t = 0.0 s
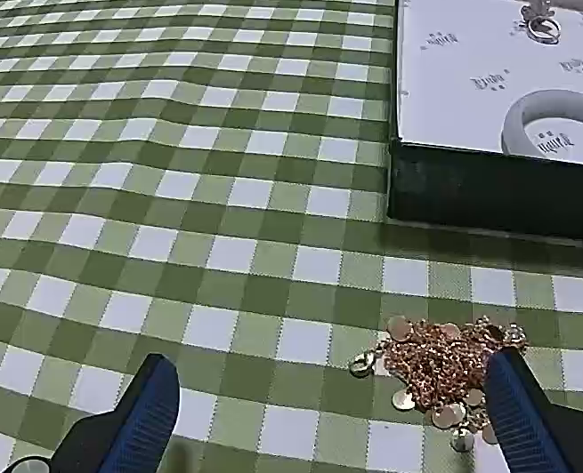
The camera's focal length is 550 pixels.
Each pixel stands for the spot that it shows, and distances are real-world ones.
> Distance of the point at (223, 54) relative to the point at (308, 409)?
approx. 0.187 metres
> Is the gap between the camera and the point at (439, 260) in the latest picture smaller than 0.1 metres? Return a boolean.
false
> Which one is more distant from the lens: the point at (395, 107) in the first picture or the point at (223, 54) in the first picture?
the point at (223, 54) in the first picture
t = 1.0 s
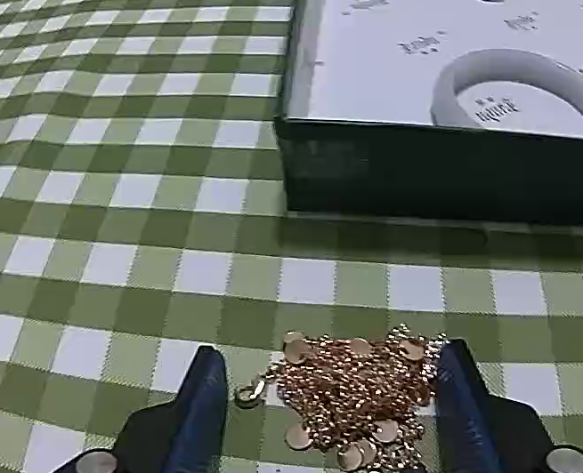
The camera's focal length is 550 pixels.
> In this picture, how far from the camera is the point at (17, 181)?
approx. 0.176 metres
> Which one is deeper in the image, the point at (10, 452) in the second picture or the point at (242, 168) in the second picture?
the point at (242, 168) in the second picture
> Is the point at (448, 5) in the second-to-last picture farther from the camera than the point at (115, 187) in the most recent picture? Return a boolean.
true
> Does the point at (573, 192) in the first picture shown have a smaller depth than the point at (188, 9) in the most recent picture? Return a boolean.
true
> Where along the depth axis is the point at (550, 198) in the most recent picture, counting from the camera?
approx. 0.142 metres
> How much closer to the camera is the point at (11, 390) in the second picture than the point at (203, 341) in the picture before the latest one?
0.033 metres
